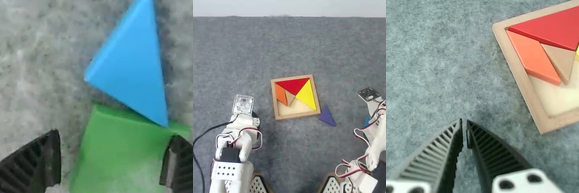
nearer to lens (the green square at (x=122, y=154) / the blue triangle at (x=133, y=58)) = the blue triangle
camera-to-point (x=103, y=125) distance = 120 mm
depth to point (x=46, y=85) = 119 mm
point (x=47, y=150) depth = 114 mm
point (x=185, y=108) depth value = 125 mm
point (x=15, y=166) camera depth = 105 mm
